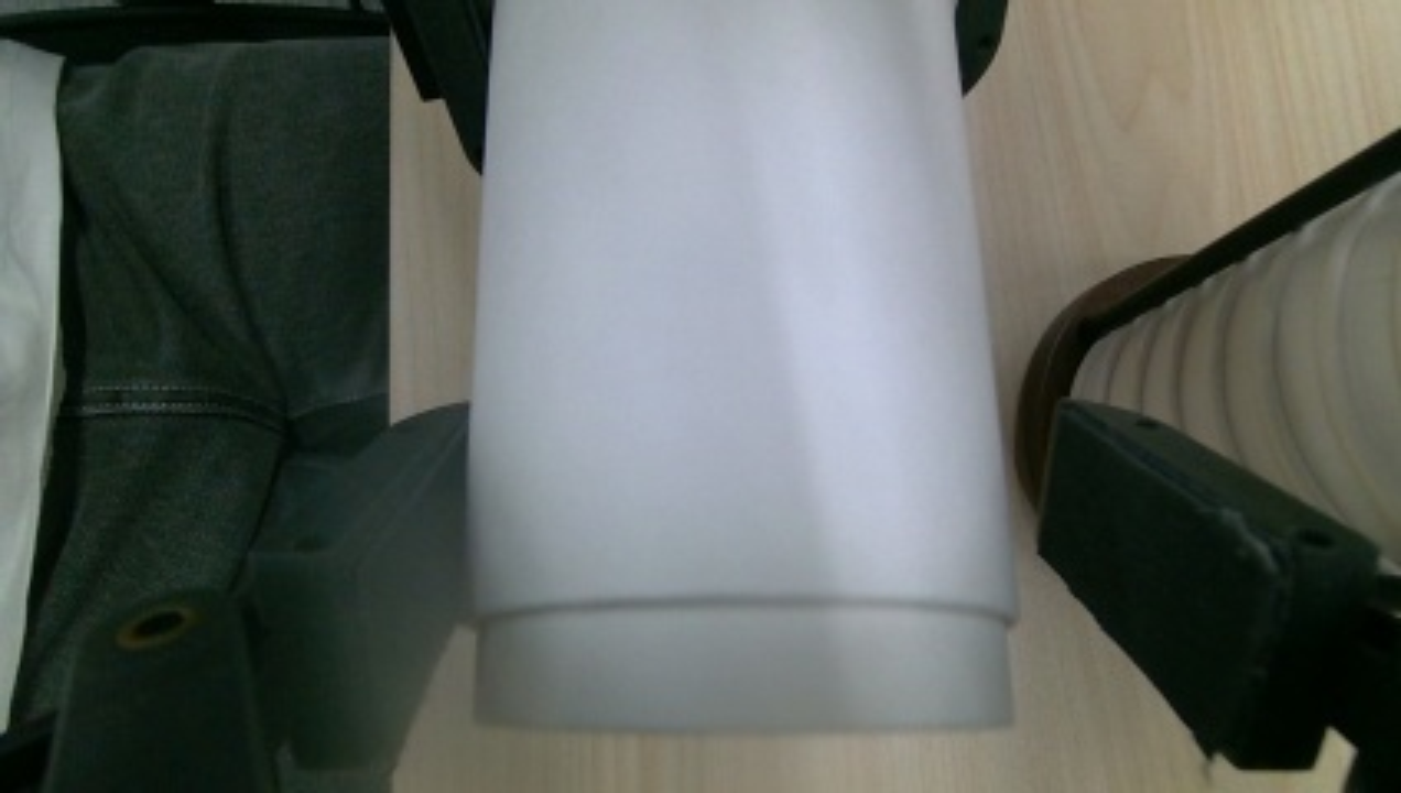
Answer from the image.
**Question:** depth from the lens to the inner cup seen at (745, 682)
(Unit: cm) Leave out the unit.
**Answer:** 7.8

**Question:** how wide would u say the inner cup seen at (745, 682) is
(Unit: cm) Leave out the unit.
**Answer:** 1.4

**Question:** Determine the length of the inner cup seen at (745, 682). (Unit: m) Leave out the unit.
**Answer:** 0.064

